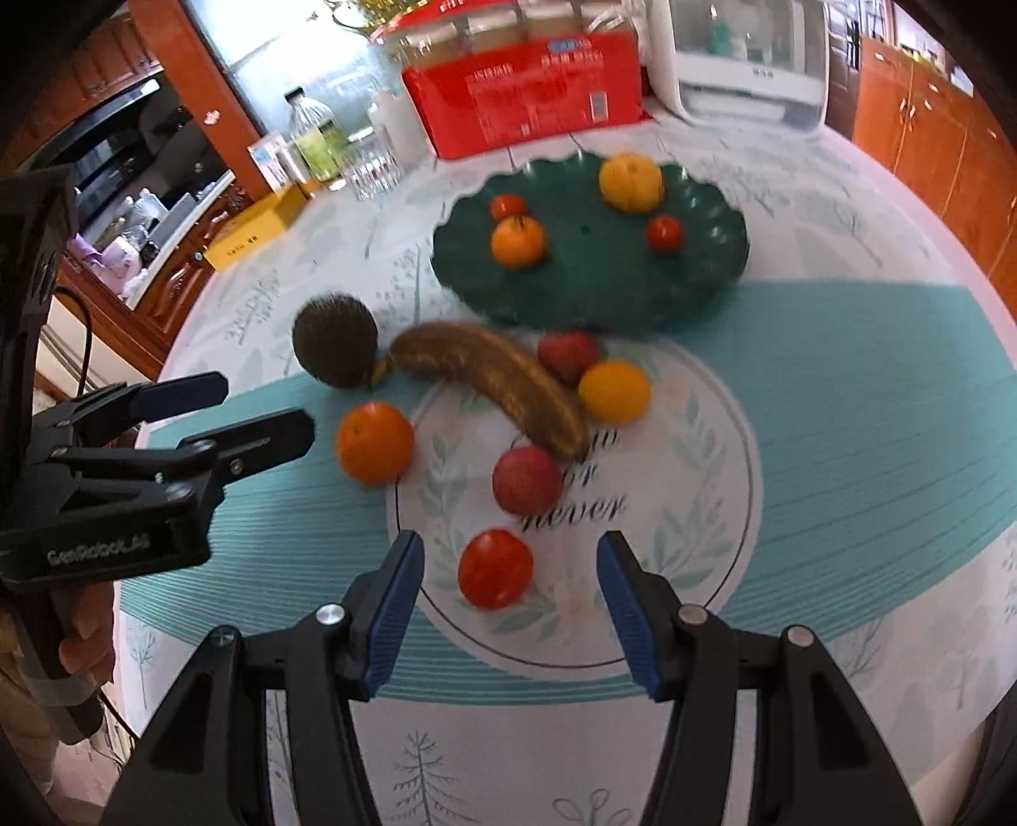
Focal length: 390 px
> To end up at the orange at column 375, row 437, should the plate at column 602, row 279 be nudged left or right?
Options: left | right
left
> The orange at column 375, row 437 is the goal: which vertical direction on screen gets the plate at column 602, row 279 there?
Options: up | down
down
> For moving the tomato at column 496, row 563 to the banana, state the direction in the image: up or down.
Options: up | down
up
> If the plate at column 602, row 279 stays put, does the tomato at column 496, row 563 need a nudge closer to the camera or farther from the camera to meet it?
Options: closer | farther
farther
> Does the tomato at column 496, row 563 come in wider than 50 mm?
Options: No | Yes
No
